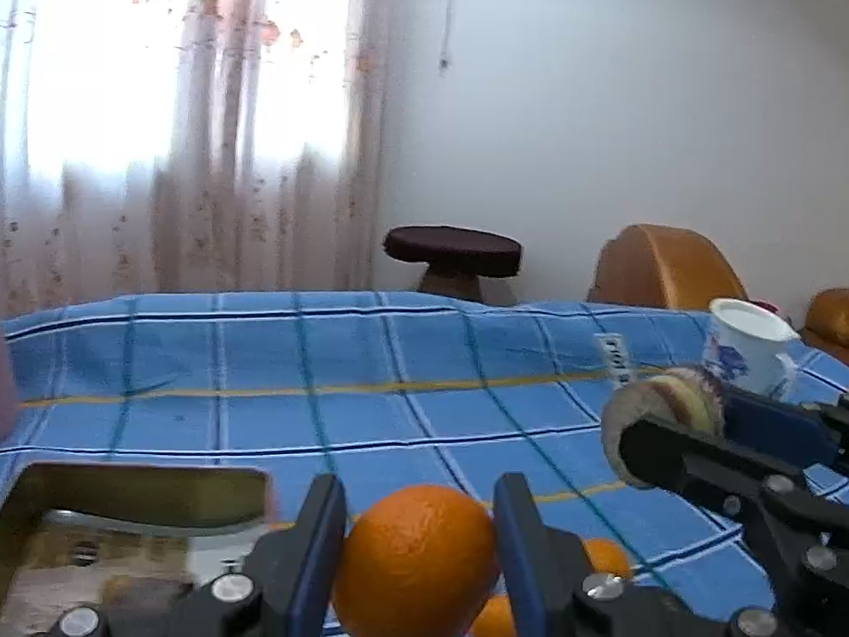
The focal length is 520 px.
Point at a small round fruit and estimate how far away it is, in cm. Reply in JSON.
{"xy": [416, 576], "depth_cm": 10.4}
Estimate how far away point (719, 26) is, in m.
1.897
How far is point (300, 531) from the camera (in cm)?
9.5
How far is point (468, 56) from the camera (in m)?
2.296
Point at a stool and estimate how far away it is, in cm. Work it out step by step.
Pixel: (459, 256)
Edge pixels: (384, 249), (516, 273)
Span in the image = sqrt((516 - 384)**2 + (273 - 249)**2) = 134 px
Actual span ~ 56.4 cm
Depth = focal length * actual span / span in the image = 520 * 56.4 / 134 = 218.9 cm
